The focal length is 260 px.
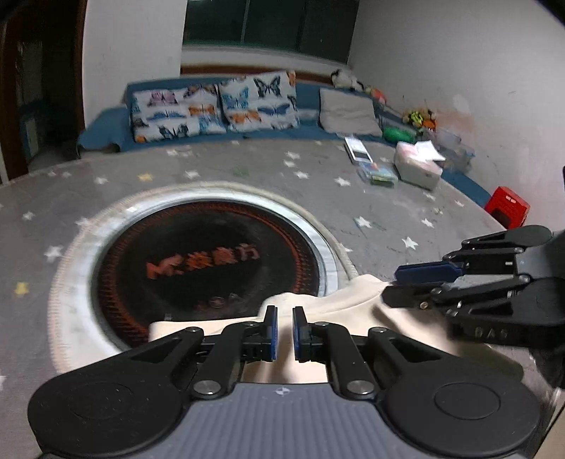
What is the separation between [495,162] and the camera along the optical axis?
5.048 feet

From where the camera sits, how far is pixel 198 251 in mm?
263

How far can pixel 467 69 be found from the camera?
4.739ft

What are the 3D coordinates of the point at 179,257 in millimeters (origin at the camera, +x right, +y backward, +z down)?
(-106, -252, 9)

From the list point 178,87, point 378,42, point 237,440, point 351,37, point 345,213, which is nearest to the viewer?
point 237,440

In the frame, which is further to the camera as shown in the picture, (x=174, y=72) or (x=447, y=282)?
(x=174, y=72)

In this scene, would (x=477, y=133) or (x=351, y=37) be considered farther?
(x=351, y=37)

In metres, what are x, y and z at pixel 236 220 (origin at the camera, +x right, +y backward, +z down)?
(-0.057, -0.313, -0.034)

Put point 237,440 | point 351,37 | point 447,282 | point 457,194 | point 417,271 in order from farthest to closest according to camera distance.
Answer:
point 351,37, point 457,194, point 417,271, point 447,282, point 237,440

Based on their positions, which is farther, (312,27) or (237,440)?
(312,27)

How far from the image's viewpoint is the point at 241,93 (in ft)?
5.461

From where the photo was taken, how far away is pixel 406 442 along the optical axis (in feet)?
0.131

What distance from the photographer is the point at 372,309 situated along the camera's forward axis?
20.1 cm

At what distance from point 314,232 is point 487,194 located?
207.5cm

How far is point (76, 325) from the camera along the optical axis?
0.166 meters

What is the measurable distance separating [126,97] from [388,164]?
179.7cm

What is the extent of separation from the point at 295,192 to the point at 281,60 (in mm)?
2552

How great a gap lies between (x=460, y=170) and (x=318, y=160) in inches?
77.62

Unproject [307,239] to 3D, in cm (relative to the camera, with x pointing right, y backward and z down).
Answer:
(2.7, -30.4, -1.1)

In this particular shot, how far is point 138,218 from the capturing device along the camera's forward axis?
0.945 feet

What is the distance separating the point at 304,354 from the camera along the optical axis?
0.324ft

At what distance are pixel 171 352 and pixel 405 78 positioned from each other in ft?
9.707

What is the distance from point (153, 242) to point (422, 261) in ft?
1.042
